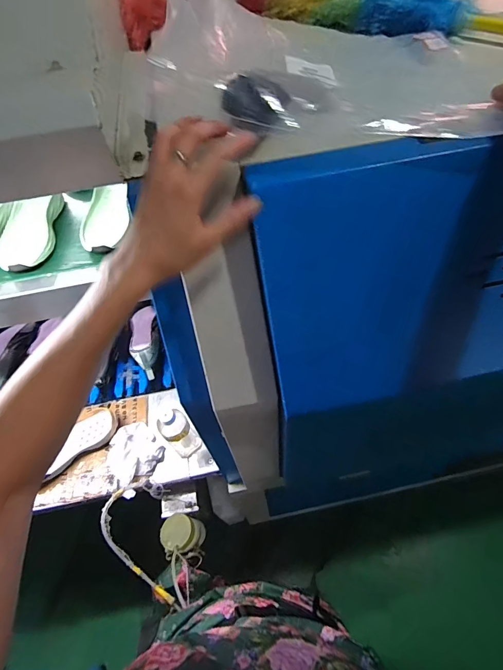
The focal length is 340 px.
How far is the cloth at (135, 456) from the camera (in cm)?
82.6
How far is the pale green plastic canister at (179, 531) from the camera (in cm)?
78.9
